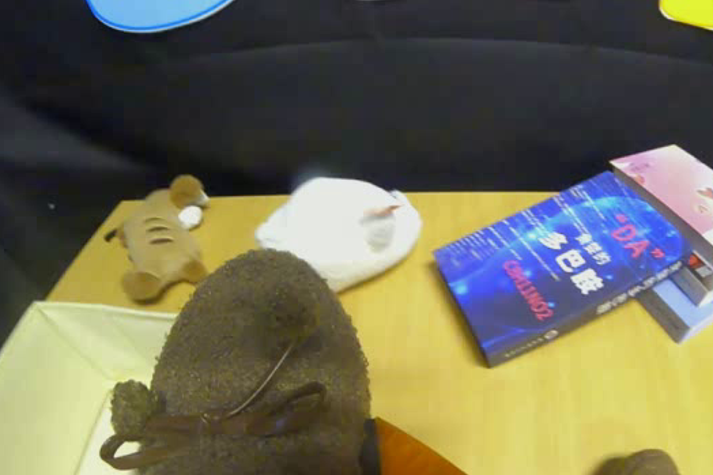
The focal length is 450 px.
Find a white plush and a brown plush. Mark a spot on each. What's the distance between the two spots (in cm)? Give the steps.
White plush: pixel (342, 230), depth ≈ 48.5 cm
Brown plush: pixel (162, 240), depth ≈ 58.4 cm
Offset in the image plane ≈ 25.4 cm
Depth offset = 58.4 - 48.5 = 9.9 cm
Straight-line distance = √(offset in the image plane² + depth offset²) = √(25.4² + 9.9²) = 27.3 cm
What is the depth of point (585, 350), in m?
0.419
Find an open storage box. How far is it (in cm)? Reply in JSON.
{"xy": [29, 432], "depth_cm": 31.8}
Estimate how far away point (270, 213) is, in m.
0.684
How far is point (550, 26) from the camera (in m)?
0.534
